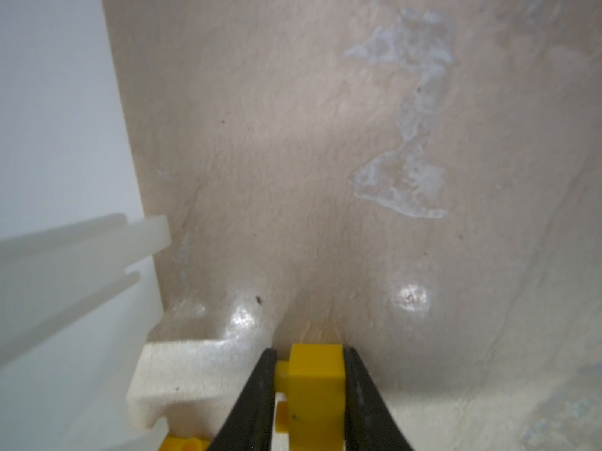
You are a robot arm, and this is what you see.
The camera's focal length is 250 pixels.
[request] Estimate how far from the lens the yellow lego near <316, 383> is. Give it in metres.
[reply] roughly 0.081 metres
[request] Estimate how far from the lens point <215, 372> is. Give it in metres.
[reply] roughly 0.105 metres
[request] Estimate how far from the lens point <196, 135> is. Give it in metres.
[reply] roughly 0.085 metres
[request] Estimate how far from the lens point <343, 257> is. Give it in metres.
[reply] roughly 0.090 metres
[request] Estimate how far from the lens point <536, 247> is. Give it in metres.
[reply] roughly 0.083 metres
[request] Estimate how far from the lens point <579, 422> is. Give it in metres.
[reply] roughly 0.094 metres
